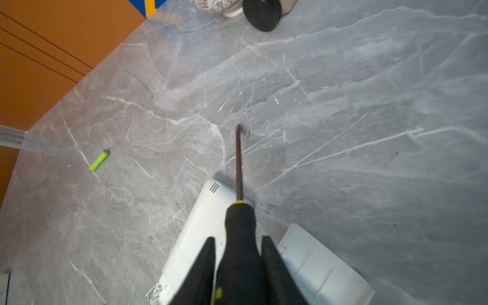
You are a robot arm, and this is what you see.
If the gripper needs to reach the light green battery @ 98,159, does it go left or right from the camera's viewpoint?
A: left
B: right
A

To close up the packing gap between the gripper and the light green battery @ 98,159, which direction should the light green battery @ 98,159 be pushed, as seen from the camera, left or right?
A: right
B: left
A

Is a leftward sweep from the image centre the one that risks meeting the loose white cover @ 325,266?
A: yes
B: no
B

